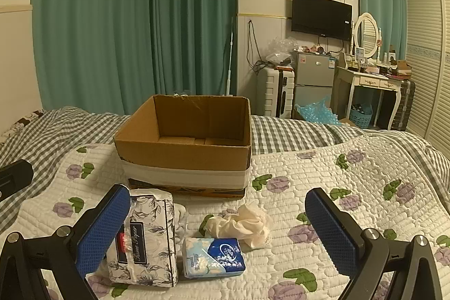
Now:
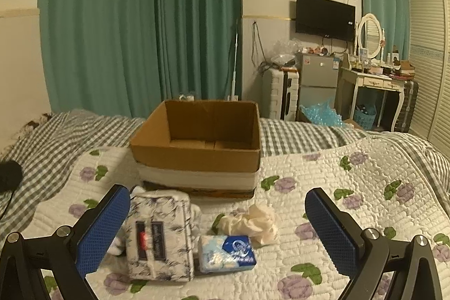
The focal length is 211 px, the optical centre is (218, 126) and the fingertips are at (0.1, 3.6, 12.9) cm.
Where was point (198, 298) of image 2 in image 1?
out of view
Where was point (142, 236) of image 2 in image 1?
[121, 237]
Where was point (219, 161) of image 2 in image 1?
[209, 159]
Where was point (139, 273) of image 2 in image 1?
[119, 277]
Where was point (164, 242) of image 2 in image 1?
[145, 245]
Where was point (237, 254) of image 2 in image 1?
[224, 259]
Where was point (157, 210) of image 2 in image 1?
[136, 209]
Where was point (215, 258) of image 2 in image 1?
[200, 263]
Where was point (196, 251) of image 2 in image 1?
[180, 254]
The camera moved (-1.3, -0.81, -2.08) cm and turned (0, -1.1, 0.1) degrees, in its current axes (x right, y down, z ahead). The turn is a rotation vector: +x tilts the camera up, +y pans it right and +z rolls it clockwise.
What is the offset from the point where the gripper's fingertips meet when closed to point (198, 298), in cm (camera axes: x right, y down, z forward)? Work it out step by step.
Same point in image 1: out of view, so can't triangulate
Depth by eye: about 19.3 cm
Right of the camera: about -2.4 cm
Down from the camera: about 21.1 cm
From the fingertips = (right, down, depth) - fingertips = (-2.4, 21.1, 19.3) - (0.1, 3.6, 12.9) = (-2.5, 17.5, 6.4) cm
Would the fingertips close on that exact spot? no
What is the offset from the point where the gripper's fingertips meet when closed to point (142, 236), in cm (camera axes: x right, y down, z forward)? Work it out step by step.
Same point in image 1: (121, 237)
Lens distortion: too large to triangulate
Depth by eye: about 21.8 cm
Right of the camera: about -9.2 cm
Down from the camera: about 13.3 cm
From the fingertips = (right, down, depth) - fingertips = (-9.2, 13.3, 21.8) - (0.1, 3.6, 12.9) = (-9.3, 9.7, 8.9) cm
Would the fingertips close on that exact spot? no
